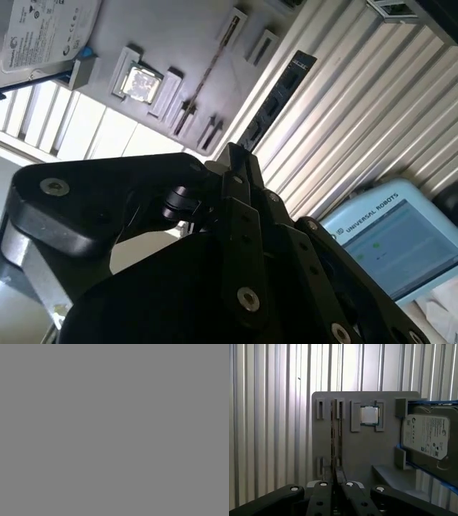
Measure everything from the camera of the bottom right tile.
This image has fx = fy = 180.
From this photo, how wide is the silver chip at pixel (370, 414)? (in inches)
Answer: 1.3 inches wide.
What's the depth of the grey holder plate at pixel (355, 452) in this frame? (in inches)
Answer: The grey holder plate at pixel (355, 452) sits about 13.6 inches away.
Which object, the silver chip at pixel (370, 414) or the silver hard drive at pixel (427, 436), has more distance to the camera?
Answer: The silver chip is further away.
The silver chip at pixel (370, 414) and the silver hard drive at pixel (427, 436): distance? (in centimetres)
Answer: It's about 10.3 centimetres.
